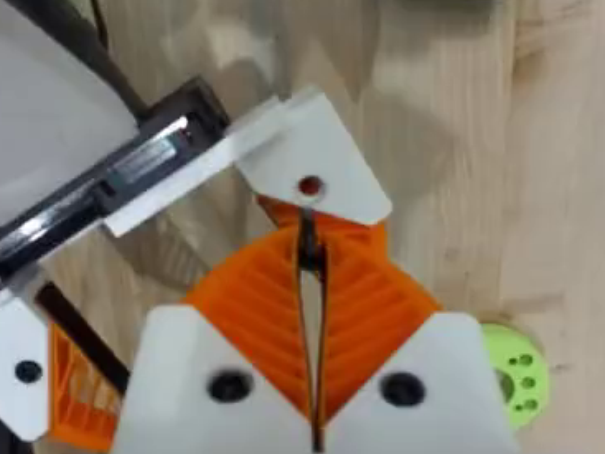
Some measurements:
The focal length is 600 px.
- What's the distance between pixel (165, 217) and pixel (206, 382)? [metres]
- 0.285 metres
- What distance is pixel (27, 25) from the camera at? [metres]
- 0.145 metres
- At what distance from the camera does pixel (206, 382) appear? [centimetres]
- 13.8 centimetres
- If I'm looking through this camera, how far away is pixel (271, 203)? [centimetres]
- 22.8 centimetres
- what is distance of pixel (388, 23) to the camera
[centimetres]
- 36.8 centimetres
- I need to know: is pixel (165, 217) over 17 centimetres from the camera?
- Yes
